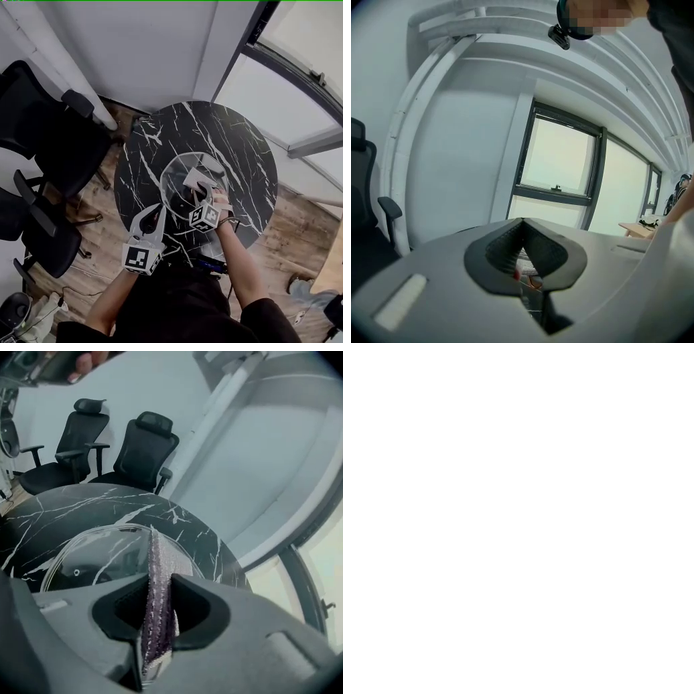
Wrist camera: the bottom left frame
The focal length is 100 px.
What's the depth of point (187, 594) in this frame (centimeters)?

7.3 cm

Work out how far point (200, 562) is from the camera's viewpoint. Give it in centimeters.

27.3 cm

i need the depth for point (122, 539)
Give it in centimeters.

20.4 cm

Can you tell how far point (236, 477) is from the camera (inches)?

19.3 in

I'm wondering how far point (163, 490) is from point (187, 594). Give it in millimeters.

812 mm

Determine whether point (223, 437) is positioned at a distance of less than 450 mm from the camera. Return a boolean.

False

